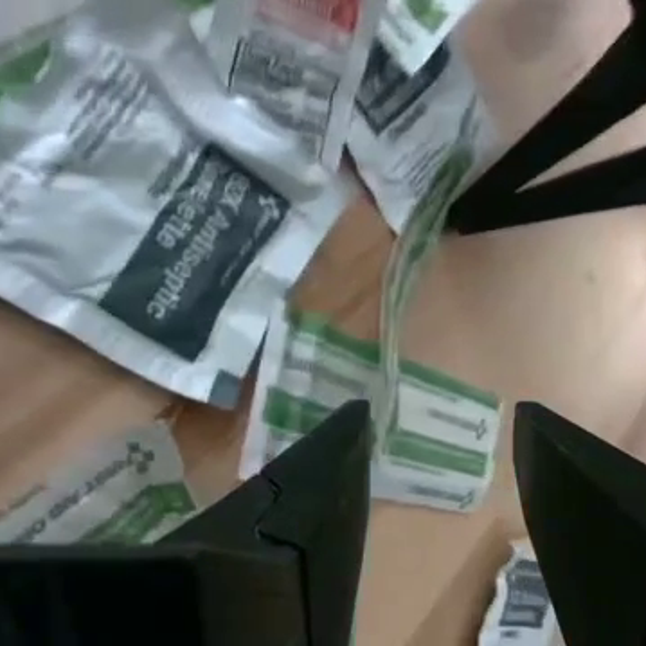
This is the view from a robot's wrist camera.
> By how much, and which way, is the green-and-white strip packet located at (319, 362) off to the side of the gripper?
left 2.5 cm
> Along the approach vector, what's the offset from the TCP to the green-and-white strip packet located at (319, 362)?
1.6 cm
